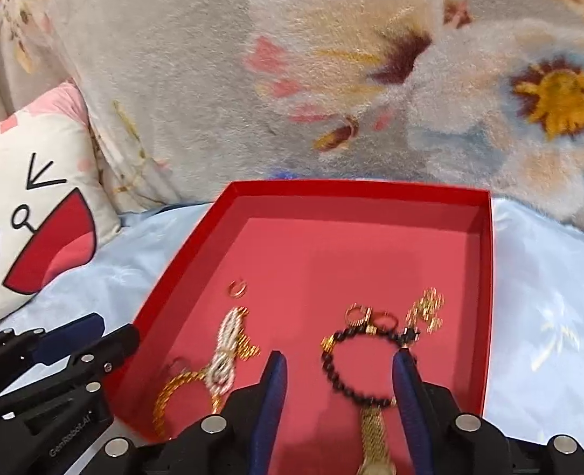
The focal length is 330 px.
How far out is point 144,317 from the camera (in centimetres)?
24.0

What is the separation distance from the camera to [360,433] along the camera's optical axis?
17.4 centimetres

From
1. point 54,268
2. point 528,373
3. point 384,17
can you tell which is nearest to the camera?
point 528,373

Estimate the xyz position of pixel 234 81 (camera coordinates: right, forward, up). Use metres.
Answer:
(-0.060, 0.301, 0.154)

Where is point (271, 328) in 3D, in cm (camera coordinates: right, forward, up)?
(-1.6, 25.0, -6.9)

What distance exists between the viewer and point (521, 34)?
6.02 inches

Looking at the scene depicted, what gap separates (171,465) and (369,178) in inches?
11.78

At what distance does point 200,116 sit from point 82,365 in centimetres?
29.7

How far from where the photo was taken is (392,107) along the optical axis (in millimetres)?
252

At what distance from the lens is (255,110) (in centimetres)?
31.9

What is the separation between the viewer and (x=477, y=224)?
0.247 metres

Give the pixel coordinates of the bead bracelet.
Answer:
(364, 366)

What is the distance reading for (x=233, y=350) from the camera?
23.7 centimetres

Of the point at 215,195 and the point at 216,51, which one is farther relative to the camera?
the point at 215,195

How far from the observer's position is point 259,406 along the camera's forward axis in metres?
0.083

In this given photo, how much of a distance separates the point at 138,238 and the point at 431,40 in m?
0.404

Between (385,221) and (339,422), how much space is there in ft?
0.581
